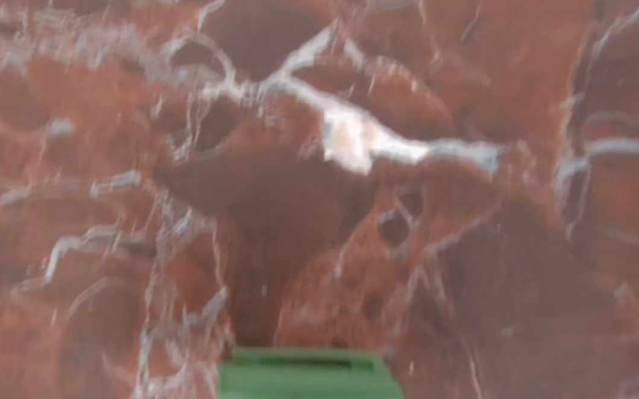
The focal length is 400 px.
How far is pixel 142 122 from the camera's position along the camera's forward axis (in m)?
0.140

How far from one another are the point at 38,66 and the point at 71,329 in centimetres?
9.3

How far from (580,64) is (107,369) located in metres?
0.201

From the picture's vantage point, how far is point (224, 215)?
141 millimetres

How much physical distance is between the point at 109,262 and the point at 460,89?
14.2 cm

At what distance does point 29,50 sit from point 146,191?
7.0 cm

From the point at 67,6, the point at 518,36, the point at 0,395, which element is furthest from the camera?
the point at 518,36

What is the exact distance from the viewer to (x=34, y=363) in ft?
0.396

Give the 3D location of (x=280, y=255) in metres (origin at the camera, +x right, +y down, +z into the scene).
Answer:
(-0.015, 0.019, 0.143)

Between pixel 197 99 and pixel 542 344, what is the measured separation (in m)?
0.144

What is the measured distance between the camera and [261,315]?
138 millimetres

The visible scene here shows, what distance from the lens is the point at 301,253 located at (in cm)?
14.5

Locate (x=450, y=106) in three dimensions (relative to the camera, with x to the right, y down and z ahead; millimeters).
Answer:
(46, -32, 164)

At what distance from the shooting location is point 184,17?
150 mm

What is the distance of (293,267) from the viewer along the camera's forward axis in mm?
143

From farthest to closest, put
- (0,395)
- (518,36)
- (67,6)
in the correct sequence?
1. (518,36)
2. (67,6)
3. (0,395)

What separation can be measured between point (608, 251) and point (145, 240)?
0.535 ft

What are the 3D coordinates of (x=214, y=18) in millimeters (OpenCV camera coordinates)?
(-41, -65, 152)

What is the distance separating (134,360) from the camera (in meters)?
0.128

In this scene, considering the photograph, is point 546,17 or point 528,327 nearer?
point 528,327

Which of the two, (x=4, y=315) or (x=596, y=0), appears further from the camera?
(x=596, y=0)

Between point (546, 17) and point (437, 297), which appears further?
point (546, 17)

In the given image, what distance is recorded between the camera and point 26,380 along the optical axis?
4.70 inches
